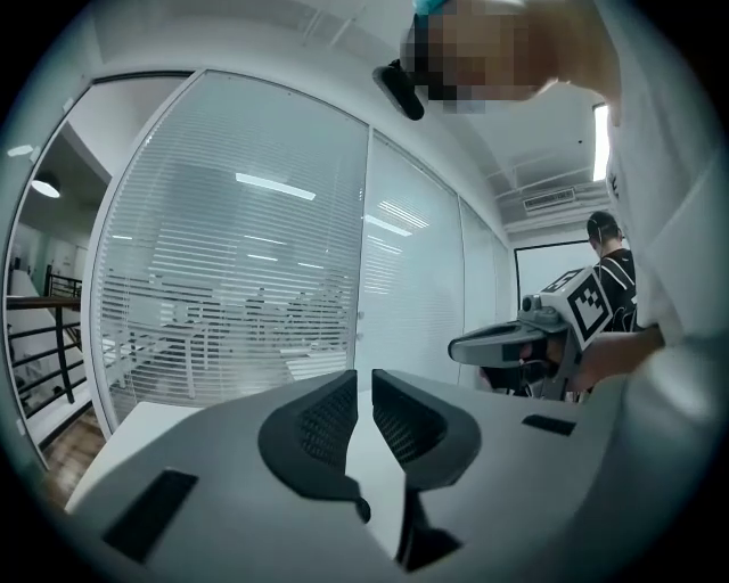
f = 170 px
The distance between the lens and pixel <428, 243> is three feet.
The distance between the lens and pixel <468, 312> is four feet.
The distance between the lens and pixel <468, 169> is five feet.
